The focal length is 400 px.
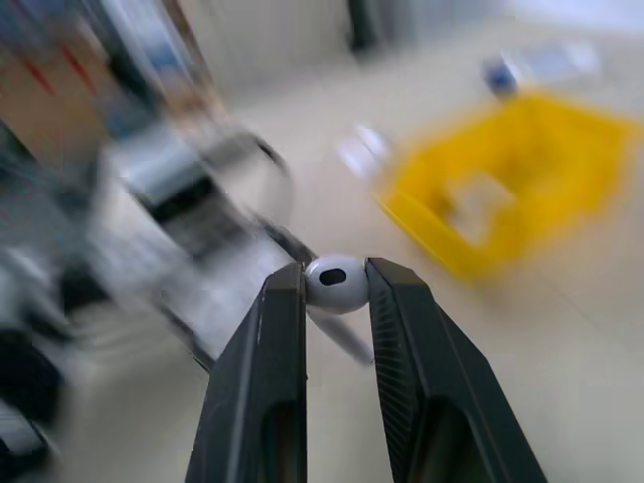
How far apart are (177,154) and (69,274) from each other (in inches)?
6.57

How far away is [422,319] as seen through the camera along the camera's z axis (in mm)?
69

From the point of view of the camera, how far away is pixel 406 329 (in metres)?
0.068

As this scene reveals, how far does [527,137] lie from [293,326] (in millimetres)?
397

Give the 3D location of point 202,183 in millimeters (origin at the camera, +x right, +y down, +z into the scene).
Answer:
(-60, -31, 212)

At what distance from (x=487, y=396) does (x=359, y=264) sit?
0.151 feet

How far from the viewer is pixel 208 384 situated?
63 mm

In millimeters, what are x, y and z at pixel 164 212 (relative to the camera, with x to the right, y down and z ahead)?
(-79, -15, 208)

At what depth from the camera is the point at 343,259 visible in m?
0.100

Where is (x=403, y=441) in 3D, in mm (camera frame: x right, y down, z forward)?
(15, 33, 66)

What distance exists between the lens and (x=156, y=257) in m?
0.295

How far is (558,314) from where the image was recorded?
0.274 meters

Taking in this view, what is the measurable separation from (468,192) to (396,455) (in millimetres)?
328

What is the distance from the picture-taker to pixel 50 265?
0.310 metres

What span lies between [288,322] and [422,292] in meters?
0.026

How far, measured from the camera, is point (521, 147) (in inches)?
15.24

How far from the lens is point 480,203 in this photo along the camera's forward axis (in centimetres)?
34.6

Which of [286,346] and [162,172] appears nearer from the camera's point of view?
[286,346]

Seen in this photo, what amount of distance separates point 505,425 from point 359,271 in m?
0.048

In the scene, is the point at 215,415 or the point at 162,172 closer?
the point at 215,415
